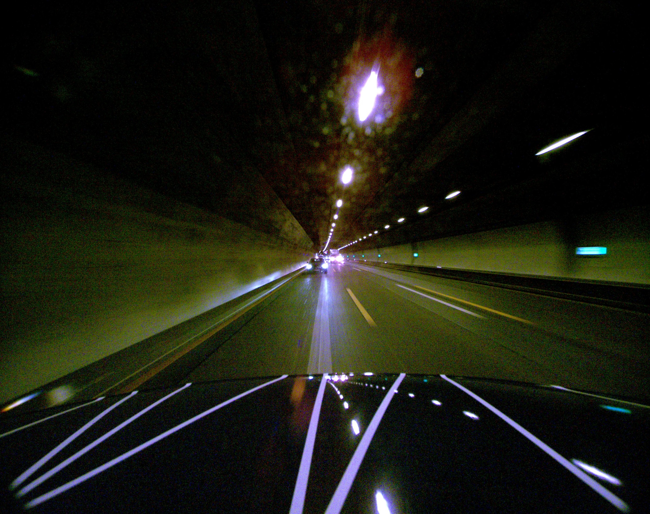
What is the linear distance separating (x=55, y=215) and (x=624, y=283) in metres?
16.7

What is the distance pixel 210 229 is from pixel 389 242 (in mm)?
36569

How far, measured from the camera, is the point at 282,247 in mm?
19609

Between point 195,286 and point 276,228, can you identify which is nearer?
point 195,286

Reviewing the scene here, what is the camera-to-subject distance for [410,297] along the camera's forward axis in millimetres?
8687

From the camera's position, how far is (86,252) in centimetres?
363

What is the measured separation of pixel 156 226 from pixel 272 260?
11.0 meters

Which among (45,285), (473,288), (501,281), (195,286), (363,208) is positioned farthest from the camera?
(363,208)

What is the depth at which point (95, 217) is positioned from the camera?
147 inches

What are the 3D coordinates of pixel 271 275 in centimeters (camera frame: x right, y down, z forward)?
(-355, 106, 1484)

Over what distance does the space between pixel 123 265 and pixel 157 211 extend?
1392mm

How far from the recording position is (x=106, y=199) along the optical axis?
3869mm

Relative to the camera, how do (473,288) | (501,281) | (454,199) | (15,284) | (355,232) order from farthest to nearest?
(355,232)
(454,199)
(473,288)
(501,281)
(15,284)

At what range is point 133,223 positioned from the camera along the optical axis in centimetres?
445

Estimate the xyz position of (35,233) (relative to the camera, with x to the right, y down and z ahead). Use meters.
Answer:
(-3.80, -0.34, 2.99)

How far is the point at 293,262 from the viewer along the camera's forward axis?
25440 millimetres

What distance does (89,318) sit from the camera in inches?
138

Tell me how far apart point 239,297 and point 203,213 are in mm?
3555

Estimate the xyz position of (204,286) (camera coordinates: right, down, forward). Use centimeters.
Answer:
(-366, 80, 688)

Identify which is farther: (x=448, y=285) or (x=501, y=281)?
(x=448, y=285)

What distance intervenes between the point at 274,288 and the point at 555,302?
36.0 feet

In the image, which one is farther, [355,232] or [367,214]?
[355,232]

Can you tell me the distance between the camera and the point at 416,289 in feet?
34.4
